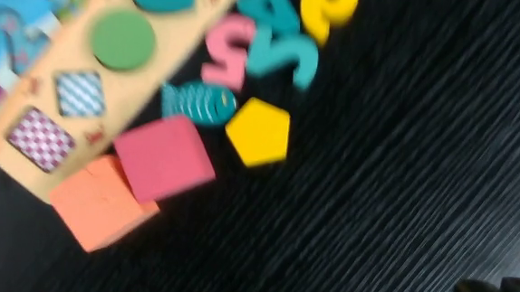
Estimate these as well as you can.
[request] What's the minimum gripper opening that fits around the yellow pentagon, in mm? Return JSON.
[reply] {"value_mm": 34}
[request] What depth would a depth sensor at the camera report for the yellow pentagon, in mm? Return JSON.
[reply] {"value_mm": 299}
